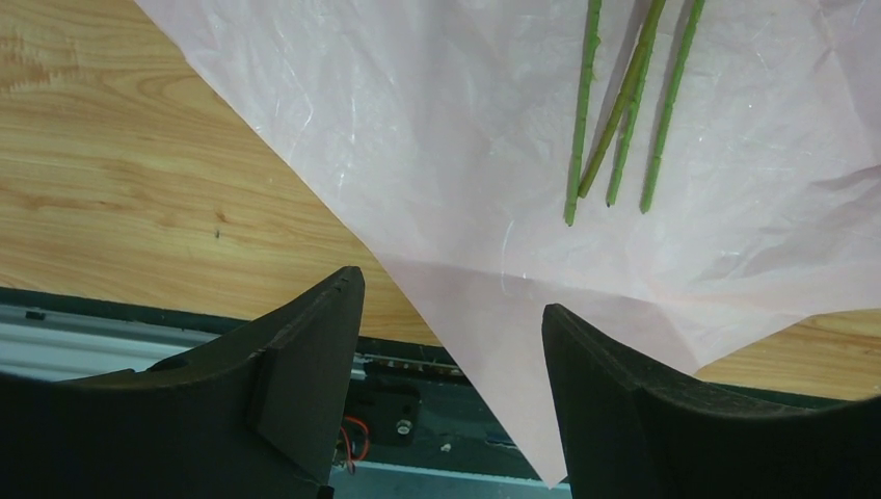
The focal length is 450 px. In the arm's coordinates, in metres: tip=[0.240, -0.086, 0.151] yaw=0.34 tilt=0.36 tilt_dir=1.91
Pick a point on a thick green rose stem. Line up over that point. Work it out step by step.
Thick green rose stem: at (652, 171)
Where the gripper would land: (451, 171)
Error right in the picture ≈ 0.121 m
Error up in the picture ≈ 0.003 m
Picture right, in the arm's axes = (cos(yaw), sin(yaw)) = (cos(0.34), sin(0.34)) = (0.943, 0.333)
Picture up, in the arm's axes = (-sin(yaw), cos(yaw)) = (-0.333, 0.943)
Move = error right × picture right + error up × picture up = 0.121 × (0.943, 0.333) + 0.003 × (-0.333, 0.943) = (0.113, 0.043) m
Target = tip + move = (0.240, -0.086) + (0.113, 0.043) = (0.353, -0.043) m
Distance to move = √(0.113² + 0.043²) = 0.121 m
Already lined up (within 0.02 m)? 0.121 ≥ 0.02, so no
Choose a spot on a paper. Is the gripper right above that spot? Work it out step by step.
Paper: at (405, 98)
Where the gripper would land: (451, 171)
Error right in the picture ≈ -0.026 m
Error up in the picture ≈ 0.042 m
Picture right, in the arm's axes = (cos(yaw), sin(yaw)) = (cos(0.34), sin(0.34)) = (0.943, 0.333)
Picture up, in the arm's axes = (-sin(yaw), cos(yaw)) = (-0.333, 0.943)
Move = error right × picture right + error up × picture up = -0.026 × (0.943, 0.333) + 0.042 × (-0.333, 0.943) = (-0.039, 0.031) m
Target = tip + move = (0.240, -0.086) + (-0.039, 0.031) = (0.201, -0.055) m
Distance to move = √((-0.039)² + 0.031²) = 0.050 m
Lined up (within 0.02 m)? 0.050 ≥ 0.02, so no
